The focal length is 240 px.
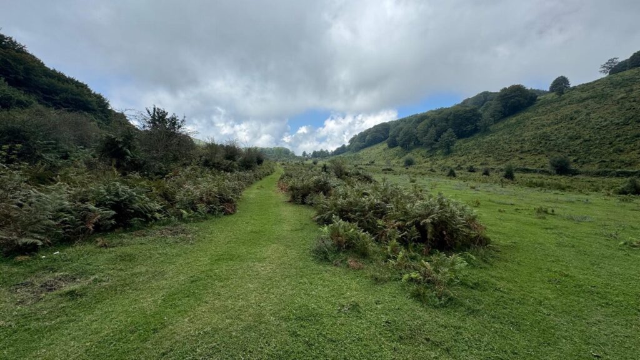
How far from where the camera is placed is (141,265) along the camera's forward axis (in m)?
5.28

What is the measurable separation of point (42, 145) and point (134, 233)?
11585 millimetres

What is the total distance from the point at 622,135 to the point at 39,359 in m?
65.7

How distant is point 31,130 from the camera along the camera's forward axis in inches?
480

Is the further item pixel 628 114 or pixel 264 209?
pixel 628 114

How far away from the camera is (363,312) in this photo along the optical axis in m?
4.05

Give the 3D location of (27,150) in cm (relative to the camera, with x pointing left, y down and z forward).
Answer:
(1516, -151, 1222)

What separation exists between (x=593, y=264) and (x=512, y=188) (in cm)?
2297

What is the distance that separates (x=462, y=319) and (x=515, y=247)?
195 inches

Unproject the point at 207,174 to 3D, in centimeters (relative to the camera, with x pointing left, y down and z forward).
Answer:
(780, -41, 1628)

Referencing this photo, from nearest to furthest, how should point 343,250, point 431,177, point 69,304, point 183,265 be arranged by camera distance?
point 69,304 < point 183,265 < point 343,250 < point 431,177

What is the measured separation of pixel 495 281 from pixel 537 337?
177cm

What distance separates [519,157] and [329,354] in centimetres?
6180

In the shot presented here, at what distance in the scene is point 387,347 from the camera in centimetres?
334

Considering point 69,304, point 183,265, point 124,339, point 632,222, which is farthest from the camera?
point 632,222

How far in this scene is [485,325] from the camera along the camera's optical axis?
387 cm

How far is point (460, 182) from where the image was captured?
30.6m

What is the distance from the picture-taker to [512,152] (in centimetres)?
5219

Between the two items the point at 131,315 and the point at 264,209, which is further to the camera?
the point at 264,209

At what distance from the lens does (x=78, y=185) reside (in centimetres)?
757

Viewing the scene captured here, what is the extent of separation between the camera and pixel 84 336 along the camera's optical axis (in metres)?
3.20

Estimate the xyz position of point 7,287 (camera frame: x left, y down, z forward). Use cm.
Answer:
(531, 184, 401)

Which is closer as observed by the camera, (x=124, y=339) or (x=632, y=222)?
(x=124, y=339)
